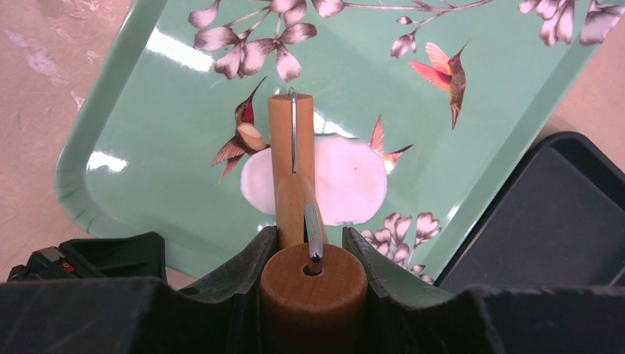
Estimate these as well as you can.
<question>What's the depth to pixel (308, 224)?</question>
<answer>11.4 centimetres</answer>
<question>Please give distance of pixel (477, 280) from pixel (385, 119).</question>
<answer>19.6 centimetres</answer>
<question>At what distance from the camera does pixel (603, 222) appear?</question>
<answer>34.0 centimetres</answer>
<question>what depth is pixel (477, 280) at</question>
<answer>32.3 centimetres</answer>
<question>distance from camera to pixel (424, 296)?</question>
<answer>7.2 centimetres</answer>
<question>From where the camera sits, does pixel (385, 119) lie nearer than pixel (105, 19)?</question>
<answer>no</answer>
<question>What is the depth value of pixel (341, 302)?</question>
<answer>8.1 centimetres</answer>
